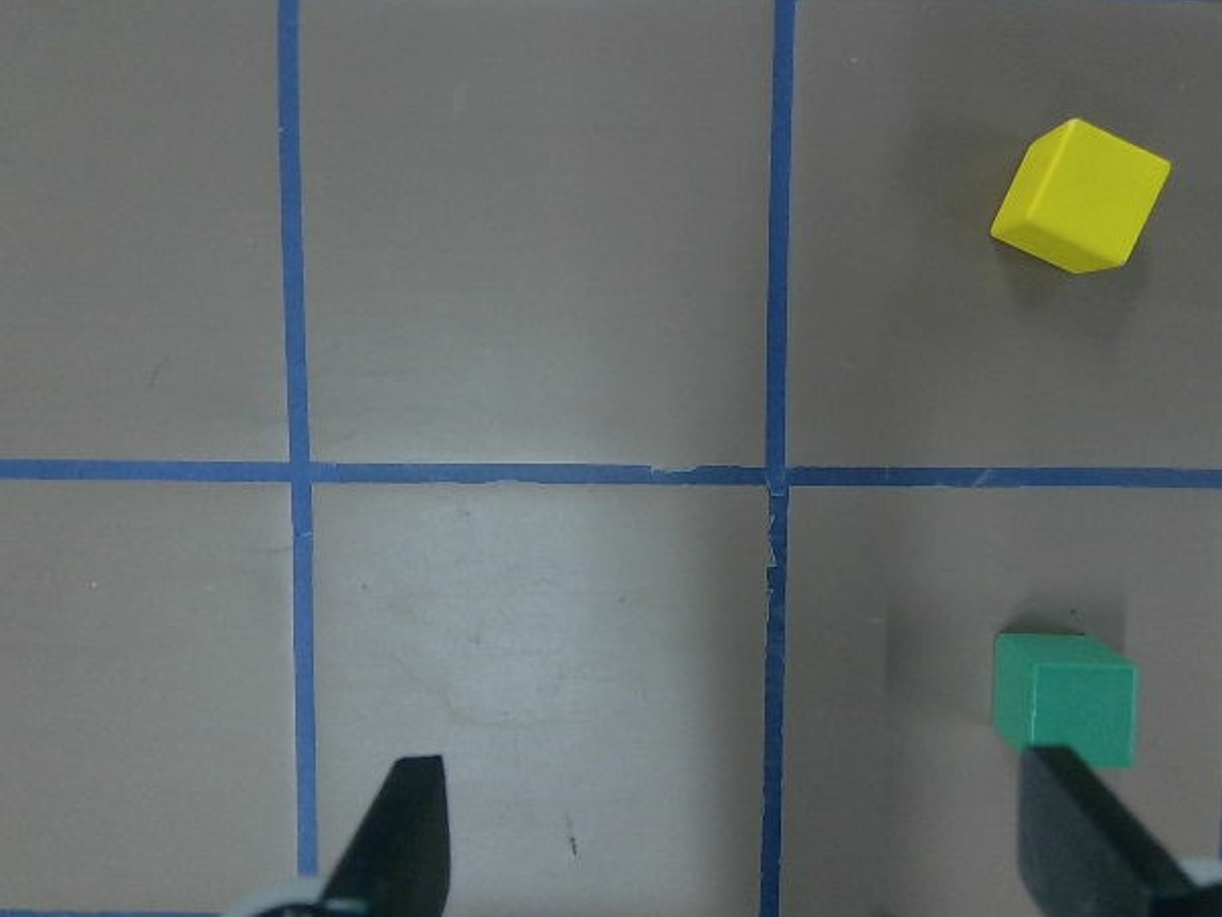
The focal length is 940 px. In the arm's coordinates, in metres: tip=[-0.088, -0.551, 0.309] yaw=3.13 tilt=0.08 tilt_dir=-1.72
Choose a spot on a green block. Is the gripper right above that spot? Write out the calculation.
Green block: pixel (1063, 689)
Going straight down, the gripper lands at: (676, 526)
Error right in the picture ≈ 0.176 m
Error up in the picture ≈ -0.073 m
Picture right, in the arm's axes = (cos(yaw), sin(yaw)) = (cos(3.13), sin(3.13)) = (-1.000, 0.012)
Picture up, in the arm's axes = (-sin(yaw), cos(yaw)) = (-0.012, -1.000)
Move = error right × picture right + error up × picture up = 0.176 × (-1.000, 0.012) + (-0.073) × (-0.012, -1.000) = (-0.175, 0.075) m
Target = tip + move = (-0.088, -0.551) + (-0.175, 0.075) = (-0.263, -0.476) m
Distance to move = √((-0.175)² + 0.075²) = 0.190 m
Lined up (within 0.02 m)? 0.190 ≥ 0.02, so no
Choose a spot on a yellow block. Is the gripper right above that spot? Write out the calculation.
Yellow block: pixel (1085, 187)
Going straight down, the gripper lands at: (676, 526)
Error right in the picture ≈ 0.182 m
Error up in the picture ≈ 0.154 m
Picture right, in the arm's axes = (cos(yaw), sin(yaw)) = (cos(3.13), sin(3.13)) = (-1.000, 0.012)
Picture up, in the arm's axes = (-sin(yaw), cos(yaw)) = (-0.012, -1.000)
Move = error right × picture right + error up × picture up = 0.182 × (-1.000, 0.012) + 0.154 × (-0.012, -1.000) = (-0.184, -0.152) m
Target = tip + move = (-0.088, -0.551) + (-0.184, -0.152) = (-0.272, -0.703) m
Distance to move = √((-0.184)² + (-0.152)²) = 0.239 m
Lined up (within 0.02 m)? 0.239 ≥ 0.02, so no
